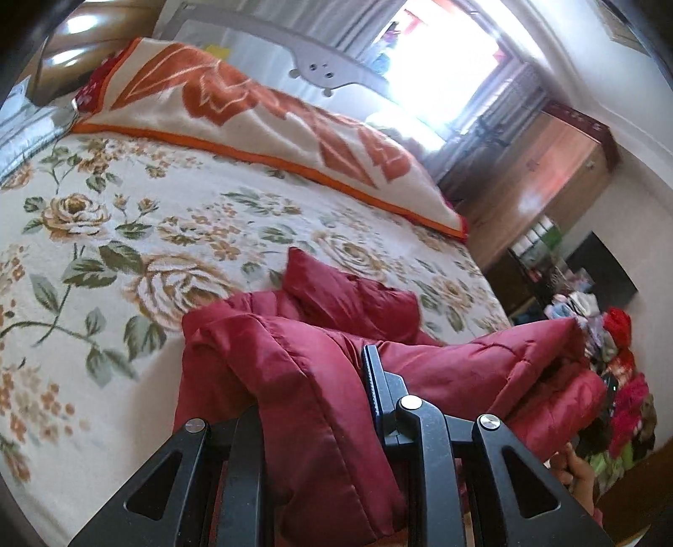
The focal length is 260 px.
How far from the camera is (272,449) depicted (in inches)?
2.57

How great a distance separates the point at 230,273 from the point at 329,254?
0.673 ft

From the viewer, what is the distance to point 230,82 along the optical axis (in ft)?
1.817

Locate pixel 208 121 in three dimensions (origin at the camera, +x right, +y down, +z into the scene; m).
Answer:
(-0.325, -0.403, 0.508)

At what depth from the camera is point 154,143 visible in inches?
16.30

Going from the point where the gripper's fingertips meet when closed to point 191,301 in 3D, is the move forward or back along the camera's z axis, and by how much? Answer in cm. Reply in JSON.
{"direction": "forward", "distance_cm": 14.9}

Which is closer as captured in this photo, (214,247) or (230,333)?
(230,333)

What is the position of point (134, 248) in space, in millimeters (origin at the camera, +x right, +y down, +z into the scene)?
(-273, -45, 272)

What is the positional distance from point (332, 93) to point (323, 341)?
1409mm

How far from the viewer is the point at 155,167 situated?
376 millimetres

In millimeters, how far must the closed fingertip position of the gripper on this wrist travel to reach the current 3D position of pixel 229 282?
247

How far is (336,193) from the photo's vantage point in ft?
2.249

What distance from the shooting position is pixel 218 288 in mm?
313

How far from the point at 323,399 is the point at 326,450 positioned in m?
0.016

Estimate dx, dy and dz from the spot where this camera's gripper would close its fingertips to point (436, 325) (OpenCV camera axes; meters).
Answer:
(0.206, 0.056, 0.388)

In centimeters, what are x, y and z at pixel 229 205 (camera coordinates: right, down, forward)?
(-19.4, -13.8, 42.7)

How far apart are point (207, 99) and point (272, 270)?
1.749 ft

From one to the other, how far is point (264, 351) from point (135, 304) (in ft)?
0.829

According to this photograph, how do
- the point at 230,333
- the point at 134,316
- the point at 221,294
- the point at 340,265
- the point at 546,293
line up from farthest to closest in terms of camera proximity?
1. the point at 546,293
2. the point at 340,265
3. the point at 221,294
4. the point at 134,316
5. the point at 230,333

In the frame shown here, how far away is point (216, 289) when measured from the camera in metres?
0.310

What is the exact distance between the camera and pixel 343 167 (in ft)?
2.332

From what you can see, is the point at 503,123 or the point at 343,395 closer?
the point at 343,395

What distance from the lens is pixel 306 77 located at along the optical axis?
101.0 centimetres

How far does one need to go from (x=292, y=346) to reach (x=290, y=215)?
452mm

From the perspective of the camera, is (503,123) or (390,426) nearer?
(390,426)

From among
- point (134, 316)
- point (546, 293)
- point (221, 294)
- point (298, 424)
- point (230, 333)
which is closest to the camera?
point (298, 424)

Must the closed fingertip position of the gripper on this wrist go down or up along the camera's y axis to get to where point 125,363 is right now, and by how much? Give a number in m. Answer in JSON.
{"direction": "down", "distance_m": 0.045}
